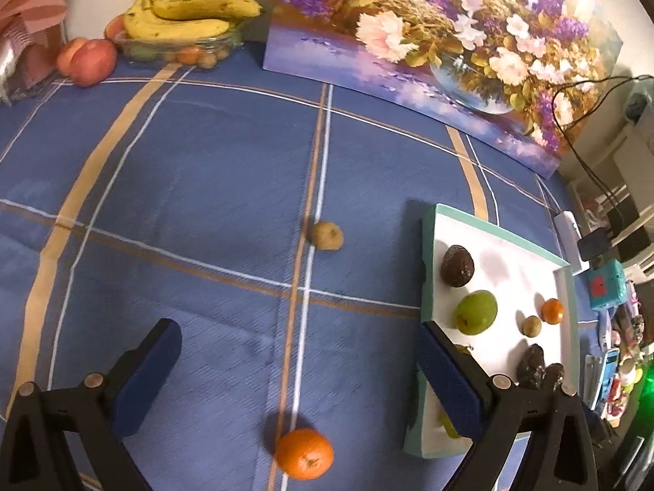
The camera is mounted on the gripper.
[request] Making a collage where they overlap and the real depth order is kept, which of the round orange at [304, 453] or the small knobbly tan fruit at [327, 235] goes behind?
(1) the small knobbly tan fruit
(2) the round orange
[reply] 1
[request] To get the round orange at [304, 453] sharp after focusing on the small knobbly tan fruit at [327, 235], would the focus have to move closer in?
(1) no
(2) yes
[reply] 2
